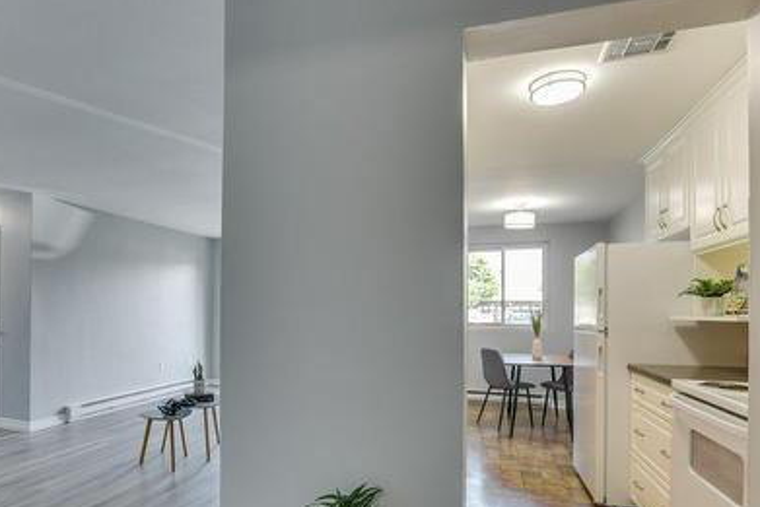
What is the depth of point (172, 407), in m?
3.54
